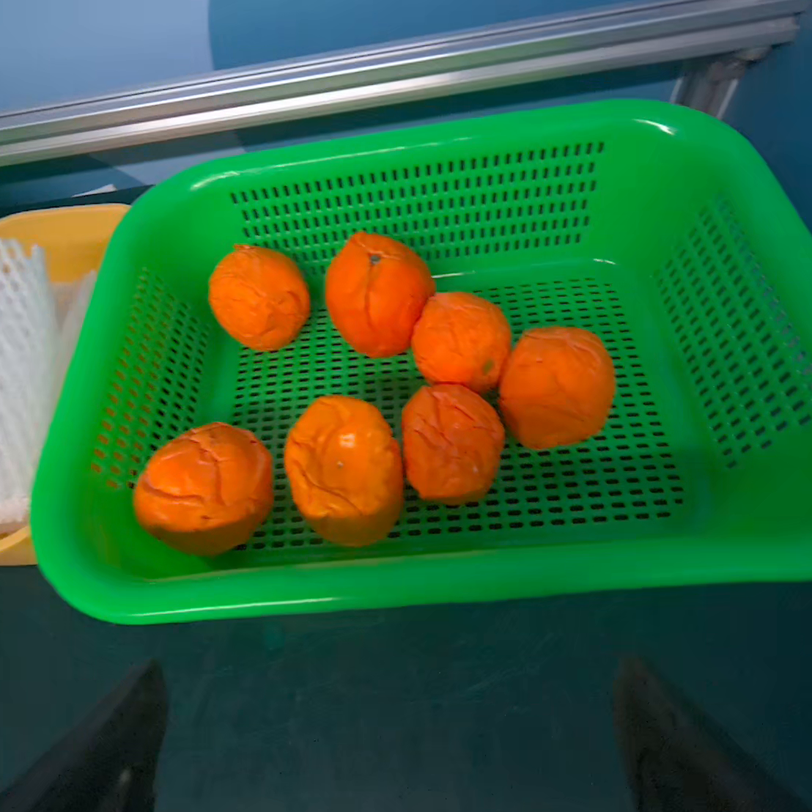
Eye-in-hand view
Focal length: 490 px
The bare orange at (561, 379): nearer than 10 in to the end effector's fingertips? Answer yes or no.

yes

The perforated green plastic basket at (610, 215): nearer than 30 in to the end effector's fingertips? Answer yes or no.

yes

